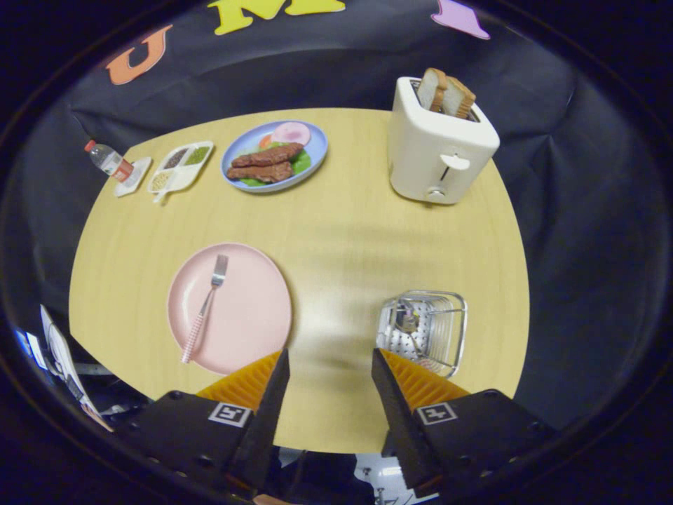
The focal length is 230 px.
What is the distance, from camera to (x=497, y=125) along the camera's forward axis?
46.9 cm

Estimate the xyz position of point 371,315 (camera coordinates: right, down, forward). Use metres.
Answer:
(0.046, 0.096, 0.288)

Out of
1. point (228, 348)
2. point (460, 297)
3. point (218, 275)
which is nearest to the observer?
point (460, 297)

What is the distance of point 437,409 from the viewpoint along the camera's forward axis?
0.195ft

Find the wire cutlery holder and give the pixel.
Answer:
(422, 332)

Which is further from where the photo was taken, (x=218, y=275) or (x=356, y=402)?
(x=218, y=275)

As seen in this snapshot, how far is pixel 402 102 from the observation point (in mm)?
234

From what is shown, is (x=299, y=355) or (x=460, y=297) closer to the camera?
(x=460, y=297)

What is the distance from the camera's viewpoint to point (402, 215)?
0.34 metres

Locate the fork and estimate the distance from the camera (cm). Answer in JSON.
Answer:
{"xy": [204, 306], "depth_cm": 27.9}

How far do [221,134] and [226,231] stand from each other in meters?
0.34

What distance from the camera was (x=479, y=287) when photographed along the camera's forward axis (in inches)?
11.64

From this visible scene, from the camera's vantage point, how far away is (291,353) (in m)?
0.27

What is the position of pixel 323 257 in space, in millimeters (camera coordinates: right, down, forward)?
(-18, 7, 322)

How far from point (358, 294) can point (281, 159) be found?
27.8 centimetres

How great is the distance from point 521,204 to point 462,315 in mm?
803

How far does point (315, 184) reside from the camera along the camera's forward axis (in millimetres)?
370

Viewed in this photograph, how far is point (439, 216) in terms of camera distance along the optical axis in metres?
0.34

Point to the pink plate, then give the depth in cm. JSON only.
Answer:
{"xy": [253, 309], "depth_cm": 28.8}

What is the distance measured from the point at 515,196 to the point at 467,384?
83.0cm
